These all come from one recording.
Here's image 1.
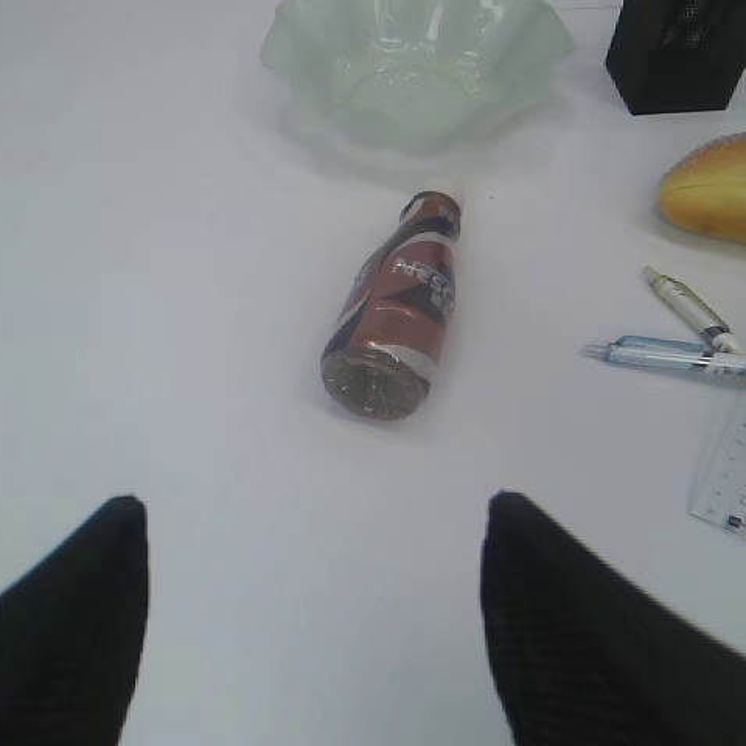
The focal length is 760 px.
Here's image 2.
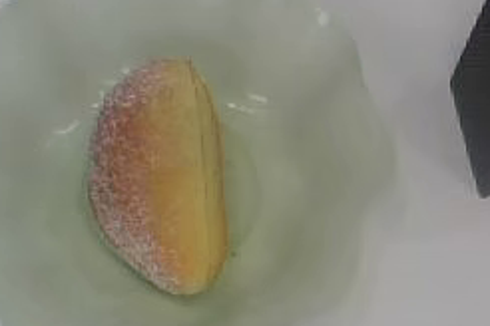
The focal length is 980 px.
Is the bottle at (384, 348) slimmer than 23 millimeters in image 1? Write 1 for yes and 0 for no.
0
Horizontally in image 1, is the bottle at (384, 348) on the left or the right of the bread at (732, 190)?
Left.
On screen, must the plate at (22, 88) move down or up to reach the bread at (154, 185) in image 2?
Down.
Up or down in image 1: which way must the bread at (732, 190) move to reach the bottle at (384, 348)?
Down.
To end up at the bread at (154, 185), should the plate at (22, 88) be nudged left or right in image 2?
Right.
